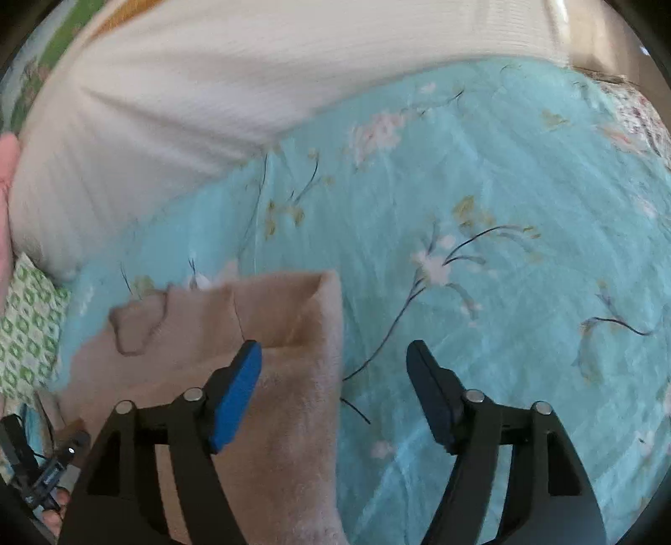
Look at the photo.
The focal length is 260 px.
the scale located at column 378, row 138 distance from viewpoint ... Not in view.
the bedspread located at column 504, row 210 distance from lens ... 5.7 inches.
